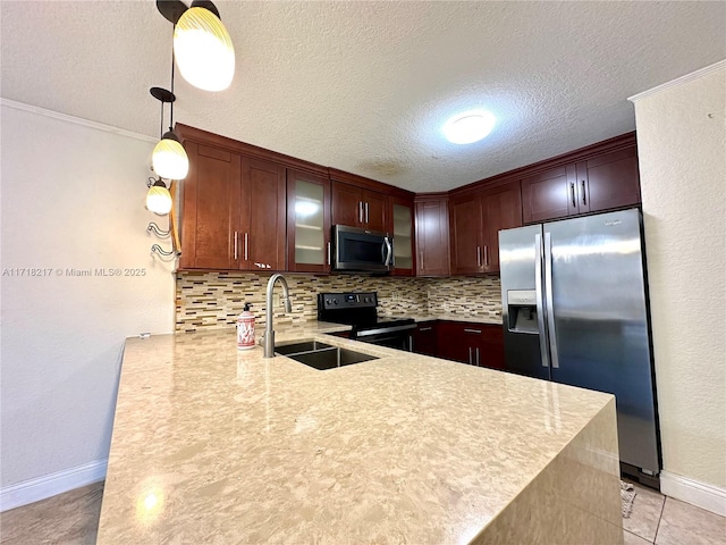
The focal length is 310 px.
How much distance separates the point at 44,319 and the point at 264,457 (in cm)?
220

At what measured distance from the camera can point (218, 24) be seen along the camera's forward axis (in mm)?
803

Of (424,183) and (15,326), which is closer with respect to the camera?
(15,326)

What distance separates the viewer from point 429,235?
3.46 metres

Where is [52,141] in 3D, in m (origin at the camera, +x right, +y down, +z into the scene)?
(-1.94, -0.82, 1.92)

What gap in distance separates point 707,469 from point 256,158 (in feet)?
10.7

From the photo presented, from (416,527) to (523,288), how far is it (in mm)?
2163

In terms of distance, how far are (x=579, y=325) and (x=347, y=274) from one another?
1987mm

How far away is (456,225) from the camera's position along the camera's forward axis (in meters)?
3.34

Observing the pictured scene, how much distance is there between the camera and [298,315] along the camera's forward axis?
2.87m

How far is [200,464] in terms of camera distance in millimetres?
533

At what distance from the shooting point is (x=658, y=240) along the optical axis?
1.72 metres

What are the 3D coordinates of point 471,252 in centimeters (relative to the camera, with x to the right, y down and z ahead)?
(112, -20, 317)

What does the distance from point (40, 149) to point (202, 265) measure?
1.15m

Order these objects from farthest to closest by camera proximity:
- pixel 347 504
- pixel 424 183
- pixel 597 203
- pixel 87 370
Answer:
pixel 424 183 > pixel 597 203 > pixel 87 370 > pixel 347 504

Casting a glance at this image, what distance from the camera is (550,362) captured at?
204cm

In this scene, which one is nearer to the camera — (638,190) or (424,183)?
(638,190)

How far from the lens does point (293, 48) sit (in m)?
1.39

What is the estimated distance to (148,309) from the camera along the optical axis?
2.18 meters

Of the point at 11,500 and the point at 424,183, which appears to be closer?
the point at 11,500

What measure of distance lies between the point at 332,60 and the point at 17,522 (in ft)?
9.38

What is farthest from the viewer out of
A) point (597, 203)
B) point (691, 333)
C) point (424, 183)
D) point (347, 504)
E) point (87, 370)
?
point (424, 183)

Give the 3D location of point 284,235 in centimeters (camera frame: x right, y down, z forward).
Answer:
(-64, -30, 248)
